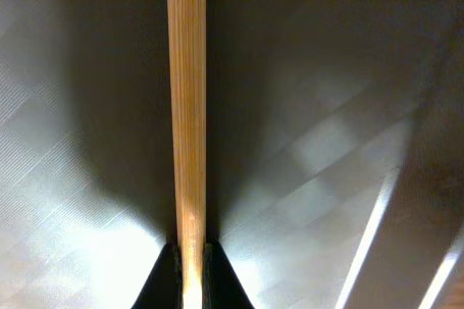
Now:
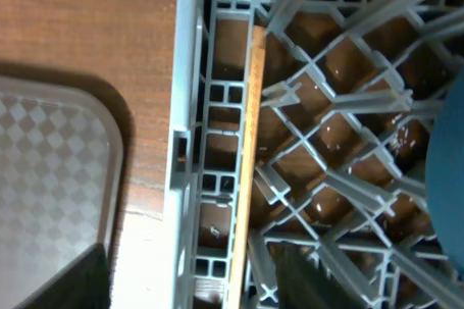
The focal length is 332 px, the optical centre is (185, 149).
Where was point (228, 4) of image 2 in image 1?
out of view
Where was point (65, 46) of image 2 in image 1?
out of view
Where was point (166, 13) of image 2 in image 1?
out of view
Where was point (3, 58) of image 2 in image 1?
out of view
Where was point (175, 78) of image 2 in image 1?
out of view
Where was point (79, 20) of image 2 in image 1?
out of view
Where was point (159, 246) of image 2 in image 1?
out of view
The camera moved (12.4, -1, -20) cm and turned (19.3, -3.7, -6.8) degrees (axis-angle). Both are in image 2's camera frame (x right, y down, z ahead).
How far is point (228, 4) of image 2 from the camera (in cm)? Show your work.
Match in image 1: out of view, so can't triangulate
Depth by eye ≈ 23.9 cm
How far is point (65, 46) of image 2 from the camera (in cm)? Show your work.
Match in image 1: out of view, so can't triangulate
Depth by eye ≈ 26.7 cm
